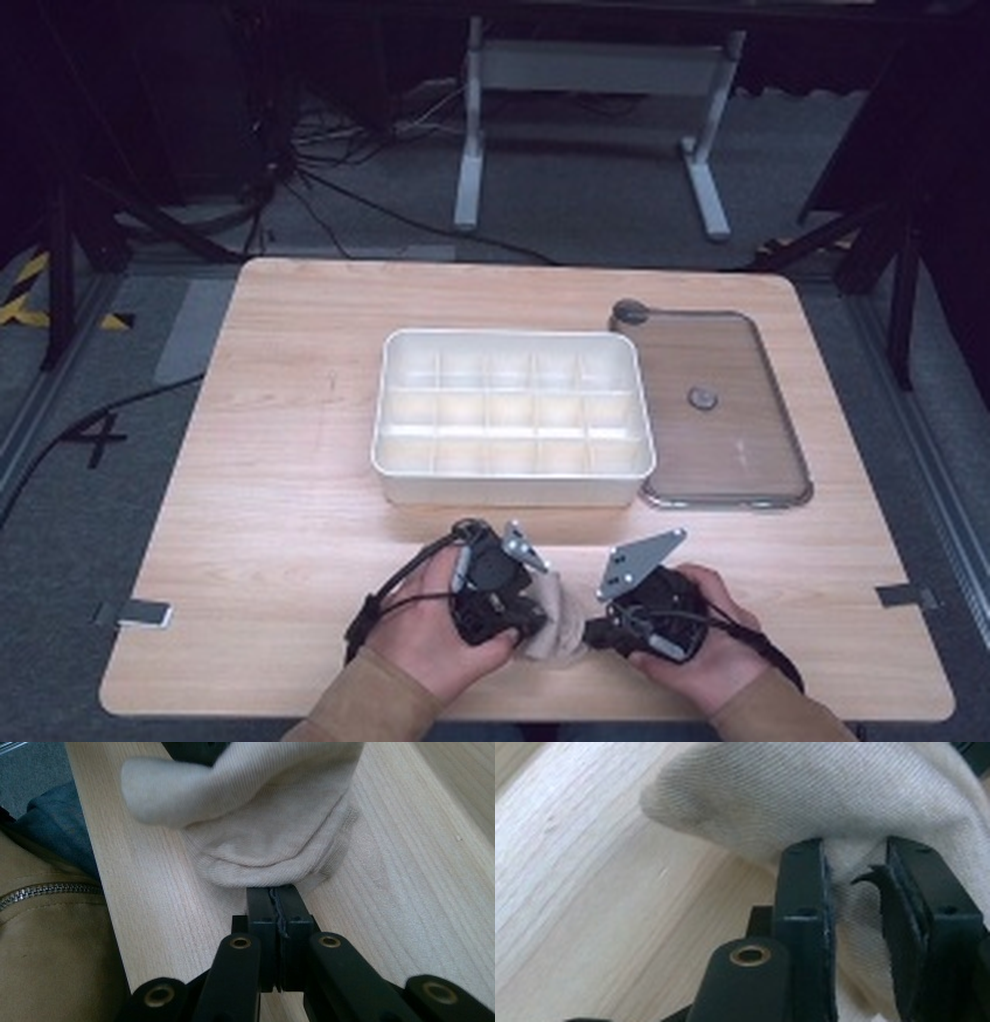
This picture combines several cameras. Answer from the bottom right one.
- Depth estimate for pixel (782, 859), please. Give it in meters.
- 0.087 m
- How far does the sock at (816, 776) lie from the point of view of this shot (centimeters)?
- 8.2 cm
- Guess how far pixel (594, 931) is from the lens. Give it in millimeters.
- 133 mm
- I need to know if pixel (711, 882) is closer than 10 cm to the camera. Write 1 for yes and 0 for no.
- 0
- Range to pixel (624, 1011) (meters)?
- 0.129 m
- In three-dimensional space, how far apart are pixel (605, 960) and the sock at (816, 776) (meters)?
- 0.078 m
